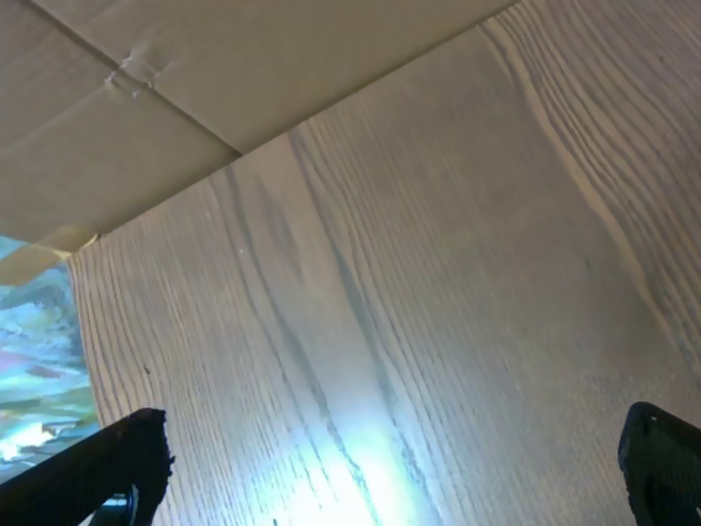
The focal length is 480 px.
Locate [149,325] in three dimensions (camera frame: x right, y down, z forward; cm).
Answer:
(-17.7, 5.5, 43.2)

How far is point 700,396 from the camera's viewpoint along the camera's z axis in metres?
0.285

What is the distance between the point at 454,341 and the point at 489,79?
0.214 meters

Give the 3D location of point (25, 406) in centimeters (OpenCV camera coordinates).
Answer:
(-34.0, 15.1, 51.8)

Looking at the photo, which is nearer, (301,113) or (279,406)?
(279,406)

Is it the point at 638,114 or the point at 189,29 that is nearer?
the point at 189,29

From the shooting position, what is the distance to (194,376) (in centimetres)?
40.6

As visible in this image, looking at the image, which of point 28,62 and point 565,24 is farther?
point 565,24

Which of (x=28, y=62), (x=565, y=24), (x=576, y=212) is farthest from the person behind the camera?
(x=565, y=24)

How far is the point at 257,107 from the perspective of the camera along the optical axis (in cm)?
39.6

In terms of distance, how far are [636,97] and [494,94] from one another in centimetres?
10.5

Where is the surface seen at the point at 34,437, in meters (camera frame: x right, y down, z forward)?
(-0.336, 0.187, 0.526)

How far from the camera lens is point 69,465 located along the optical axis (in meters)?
0.072

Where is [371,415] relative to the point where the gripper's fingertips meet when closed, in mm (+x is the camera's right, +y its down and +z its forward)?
(10, 79, 256)

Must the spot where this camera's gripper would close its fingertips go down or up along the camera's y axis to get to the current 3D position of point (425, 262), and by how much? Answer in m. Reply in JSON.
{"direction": "up", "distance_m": 0.034}

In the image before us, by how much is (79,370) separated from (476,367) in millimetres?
386

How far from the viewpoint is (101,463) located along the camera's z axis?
78mm

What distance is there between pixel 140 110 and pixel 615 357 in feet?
1.241

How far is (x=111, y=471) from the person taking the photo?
0.263ft

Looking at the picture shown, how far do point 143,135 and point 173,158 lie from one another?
0.123ft

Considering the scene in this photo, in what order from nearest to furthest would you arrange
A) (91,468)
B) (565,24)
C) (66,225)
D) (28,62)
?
(91,468)
(28,62)
(565,24)
(66,225)

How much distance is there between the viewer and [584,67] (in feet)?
1.171

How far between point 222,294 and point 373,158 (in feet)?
0.567

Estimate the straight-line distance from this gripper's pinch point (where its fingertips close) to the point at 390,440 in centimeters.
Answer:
26.6

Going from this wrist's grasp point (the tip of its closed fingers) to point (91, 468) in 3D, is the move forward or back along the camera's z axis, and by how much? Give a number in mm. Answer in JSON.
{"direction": "back", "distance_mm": 20}

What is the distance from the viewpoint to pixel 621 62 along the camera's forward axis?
34.9 cm

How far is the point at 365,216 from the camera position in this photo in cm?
38.8
